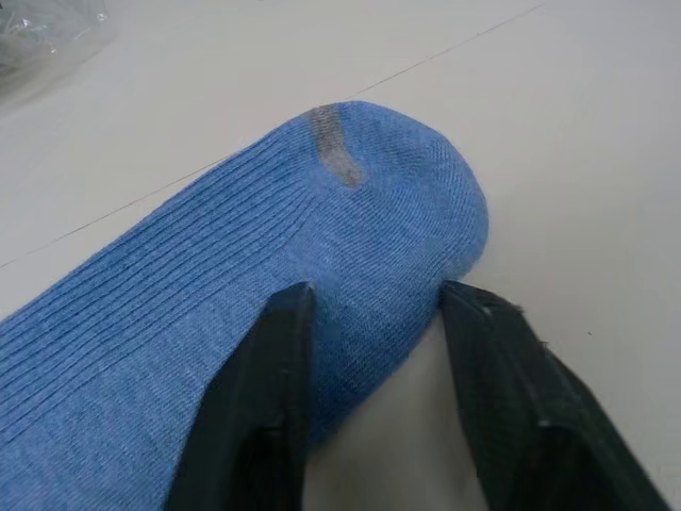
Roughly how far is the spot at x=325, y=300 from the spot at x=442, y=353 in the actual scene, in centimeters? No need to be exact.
Roughly 3cm.
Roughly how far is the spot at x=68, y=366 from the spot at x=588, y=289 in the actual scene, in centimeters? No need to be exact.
Roughly 13cm.
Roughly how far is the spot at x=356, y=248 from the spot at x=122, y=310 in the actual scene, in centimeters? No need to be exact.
Roughly 6cm.
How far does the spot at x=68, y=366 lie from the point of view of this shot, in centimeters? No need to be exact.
10cm, roughly.
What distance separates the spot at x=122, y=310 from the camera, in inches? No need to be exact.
About 4in.
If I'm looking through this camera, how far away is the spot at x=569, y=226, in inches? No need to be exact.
Maybe 4in.
